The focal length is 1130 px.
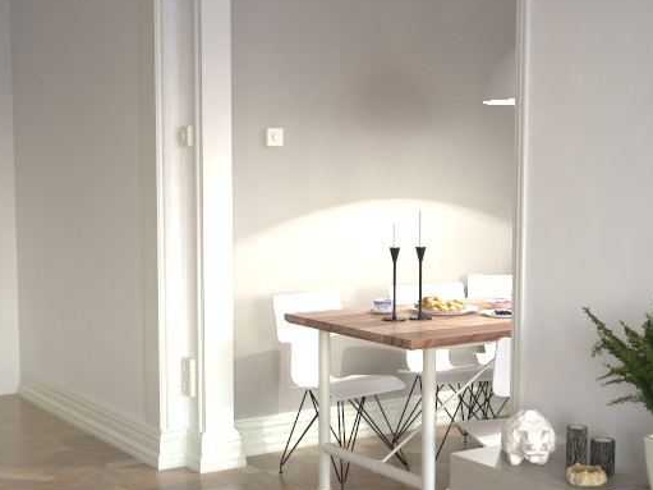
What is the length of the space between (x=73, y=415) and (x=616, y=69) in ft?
12.6

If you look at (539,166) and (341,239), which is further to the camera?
(341,239)

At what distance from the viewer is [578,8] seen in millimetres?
3077

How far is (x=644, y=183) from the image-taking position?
2.91 meters

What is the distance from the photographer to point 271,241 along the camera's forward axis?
17.5 feet

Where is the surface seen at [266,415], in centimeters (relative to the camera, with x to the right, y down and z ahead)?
(-29, 81, 538)

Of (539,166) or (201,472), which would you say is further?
(201,472)

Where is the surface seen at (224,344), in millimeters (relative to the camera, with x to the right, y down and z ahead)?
(-458, 446, 5050)

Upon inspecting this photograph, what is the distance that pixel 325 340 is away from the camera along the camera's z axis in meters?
4.68

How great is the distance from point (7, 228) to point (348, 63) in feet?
7.90

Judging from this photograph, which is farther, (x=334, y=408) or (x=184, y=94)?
(x=334, y=408)

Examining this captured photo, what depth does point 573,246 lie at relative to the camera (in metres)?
3.12

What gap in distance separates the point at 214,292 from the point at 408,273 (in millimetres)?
1211

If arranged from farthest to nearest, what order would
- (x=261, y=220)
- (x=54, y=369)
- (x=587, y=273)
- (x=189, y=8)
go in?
(x=54, y=369), (x=261, y=220), (x=189, y=8), (x=587, y=273)

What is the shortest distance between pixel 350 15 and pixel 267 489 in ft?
7.52

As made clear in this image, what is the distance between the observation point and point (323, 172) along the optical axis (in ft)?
18.0

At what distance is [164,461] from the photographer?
5.04 meters

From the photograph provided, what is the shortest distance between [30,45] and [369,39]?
6.58 ft

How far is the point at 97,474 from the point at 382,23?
8.35 feet

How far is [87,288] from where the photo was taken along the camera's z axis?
5.76 metres

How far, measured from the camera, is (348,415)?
5.60 m

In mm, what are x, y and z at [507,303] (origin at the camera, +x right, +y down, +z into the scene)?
(758, 247, 4754)

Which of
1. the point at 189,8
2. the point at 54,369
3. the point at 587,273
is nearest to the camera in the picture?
the point at 587,273
